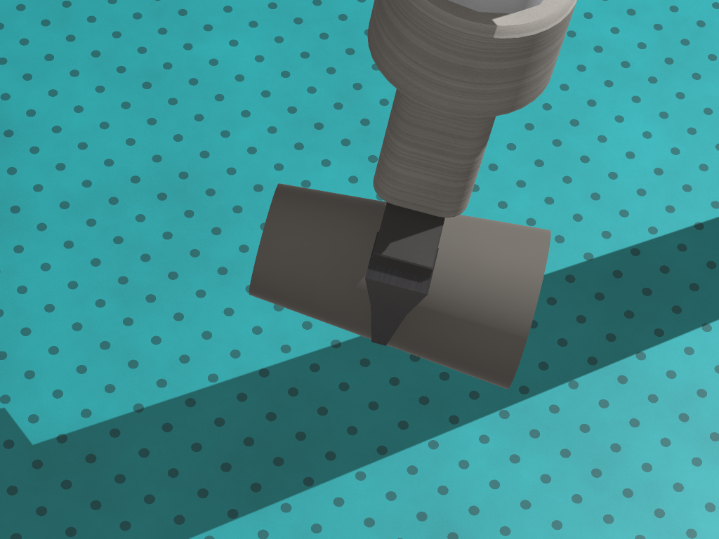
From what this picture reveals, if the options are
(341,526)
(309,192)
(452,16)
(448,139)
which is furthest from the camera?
(341,526)

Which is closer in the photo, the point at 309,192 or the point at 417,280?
the point at 417,280

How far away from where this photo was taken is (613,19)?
1340mm

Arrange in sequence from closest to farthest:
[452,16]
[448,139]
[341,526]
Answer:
1. [452,16]
2. [448,139]
3. [341,526]

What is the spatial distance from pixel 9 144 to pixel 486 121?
1.906 feet

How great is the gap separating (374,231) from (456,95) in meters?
0.119

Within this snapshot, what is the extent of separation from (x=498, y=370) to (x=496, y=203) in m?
0.439

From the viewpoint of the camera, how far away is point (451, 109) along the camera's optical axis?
71.0 centimetres

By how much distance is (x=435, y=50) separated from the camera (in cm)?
69.2

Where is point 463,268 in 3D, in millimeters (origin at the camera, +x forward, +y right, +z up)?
(806, 41, 0)

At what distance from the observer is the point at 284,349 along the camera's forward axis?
1.176m

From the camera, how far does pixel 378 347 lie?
1181mm

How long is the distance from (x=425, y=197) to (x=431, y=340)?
0.079 meters

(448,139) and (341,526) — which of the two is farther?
(341,526)

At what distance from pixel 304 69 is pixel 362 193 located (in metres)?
0.102

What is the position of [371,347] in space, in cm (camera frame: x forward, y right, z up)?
(118.1, 0.7, -4.4)

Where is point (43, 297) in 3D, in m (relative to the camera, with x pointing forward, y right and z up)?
(1.185, -0.181, -0.016)

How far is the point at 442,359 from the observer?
823 mm

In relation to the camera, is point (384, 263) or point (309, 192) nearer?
point (384, 263)

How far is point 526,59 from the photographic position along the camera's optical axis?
0.696 metres

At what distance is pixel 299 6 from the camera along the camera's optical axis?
1328 millimetres

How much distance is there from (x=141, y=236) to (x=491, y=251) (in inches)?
17.46

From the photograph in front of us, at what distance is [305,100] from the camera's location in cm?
128.3
